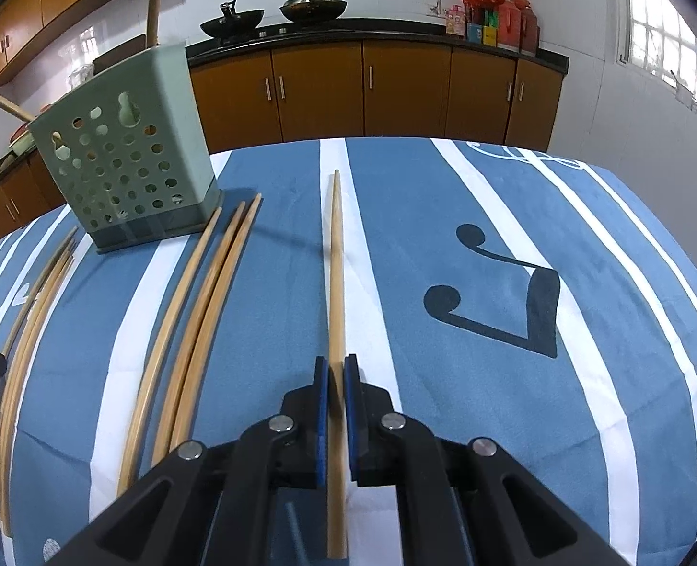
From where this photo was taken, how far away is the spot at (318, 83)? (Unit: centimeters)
around 104.4 centimeters

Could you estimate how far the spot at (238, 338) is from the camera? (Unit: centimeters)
around 14.2 centimeters

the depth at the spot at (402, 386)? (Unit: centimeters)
around 12.4 centimeters

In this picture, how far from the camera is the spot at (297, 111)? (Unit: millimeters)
around 1129 millimeters

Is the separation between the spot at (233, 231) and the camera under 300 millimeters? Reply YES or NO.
YES

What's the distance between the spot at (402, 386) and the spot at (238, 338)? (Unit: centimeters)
around 8.4 centimeters

